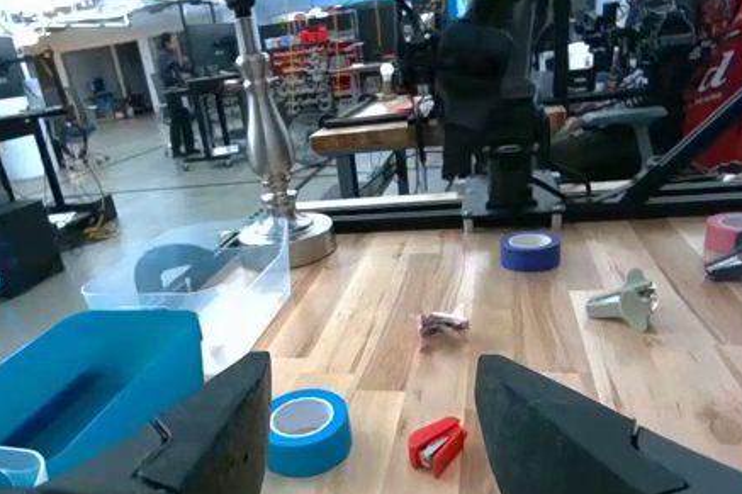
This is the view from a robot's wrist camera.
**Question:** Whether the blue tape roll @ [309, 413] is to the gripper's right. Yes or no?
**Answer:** no

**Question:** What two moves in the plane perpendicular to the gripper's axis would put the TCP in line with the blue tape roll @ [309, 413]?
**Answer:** 2.3 centimeters to the left / 15.1 centimeters down

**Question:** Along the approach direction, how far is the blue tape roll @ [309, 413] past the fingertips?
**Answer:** about 23.2 centimeters

